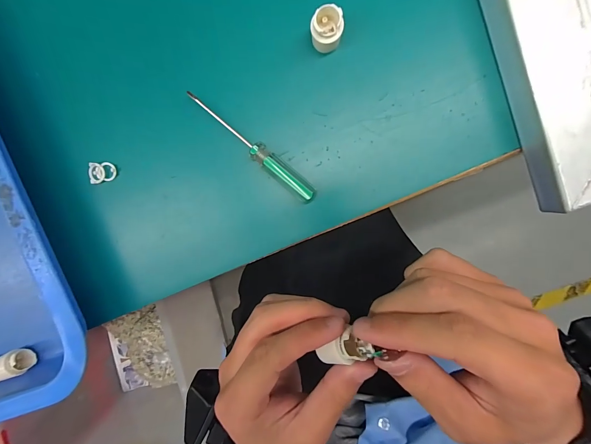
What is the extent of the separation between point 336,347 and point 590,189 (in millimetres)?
192

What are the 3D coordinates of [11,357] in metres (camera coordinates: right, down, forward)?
(-0.231, 0.111, 0.235)

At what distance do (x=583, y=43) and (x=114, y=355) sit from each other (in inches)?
49.90

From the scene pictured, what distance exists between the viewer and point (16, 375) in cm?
24.2

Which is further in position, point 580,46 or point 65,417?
point 65,417

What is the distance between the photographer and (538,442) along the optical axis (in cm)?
17.4

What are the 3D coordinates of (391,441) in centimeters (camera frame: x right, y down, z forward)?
(9.3, 21.4, 28.8)

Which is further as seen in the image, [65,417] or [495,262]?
[495,262]

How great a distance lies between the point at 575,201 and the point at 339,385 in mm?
191

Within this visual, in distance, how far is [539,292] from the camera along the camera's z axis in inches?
37.66

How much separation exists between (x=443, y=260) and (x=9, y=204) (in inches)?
11.33

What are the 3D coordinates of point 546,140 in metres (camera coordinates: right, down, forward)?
(0.160, -0.051, 0.199)

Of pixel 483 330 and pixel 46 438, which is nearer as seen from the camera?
pixel 483 330

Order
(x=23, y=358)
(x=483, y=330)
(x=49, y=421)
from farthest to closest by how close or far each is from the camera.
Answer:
(x=49, y=421)
(x=23, y=358)
(x=483, y=330)

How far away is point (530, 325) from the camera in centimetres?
13.7

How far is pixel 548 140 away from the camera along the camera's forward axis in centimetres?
19.8

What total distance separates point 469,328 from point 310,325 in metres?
0.072

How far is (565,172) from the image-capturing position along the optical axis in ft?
0.653

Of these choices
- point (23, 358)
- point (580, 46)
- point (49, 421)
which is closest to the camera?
point (580, 46)

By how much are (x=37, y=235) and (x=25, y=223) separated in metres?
0.011

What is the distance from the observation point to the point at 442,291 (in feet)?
0.453

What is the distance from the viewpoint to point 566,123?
196 millimetres

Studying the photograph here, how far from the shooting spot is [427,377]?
142 millimetres
